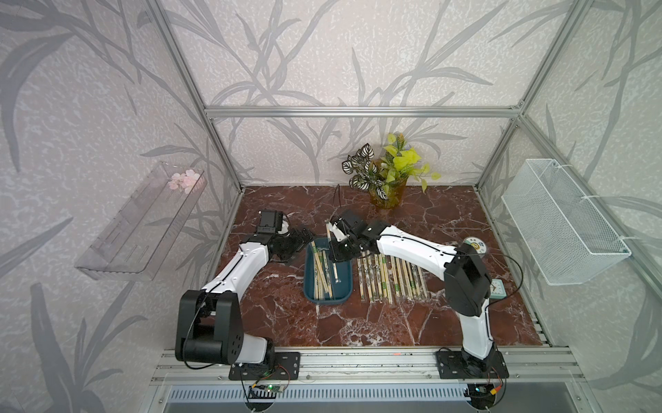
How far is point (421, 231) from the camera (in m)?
1.068
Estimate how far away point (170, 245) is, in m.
0.651
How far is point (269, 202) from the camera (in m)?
1.169
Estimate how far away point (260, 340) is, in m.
0.639
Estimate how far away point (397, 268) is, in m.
0.950
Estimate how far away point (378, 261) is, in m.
0.972
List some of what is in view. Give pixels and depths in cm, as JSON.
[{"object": "aluminium frame crossbar back", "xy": [212, 112], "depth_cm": 94.4}, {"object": "amber glass vase", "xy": [394, 191], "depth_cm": 118.3}, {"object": "green artificial plant", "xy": [397, 162], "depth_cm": 97.8}, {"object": "aluminium base rail", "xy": [522, 366], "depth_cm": 76.0}, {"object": "pink artificial flower", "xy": [185, 182], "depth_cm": 77.9}]
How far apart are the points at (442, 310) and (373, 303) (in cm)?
23.5
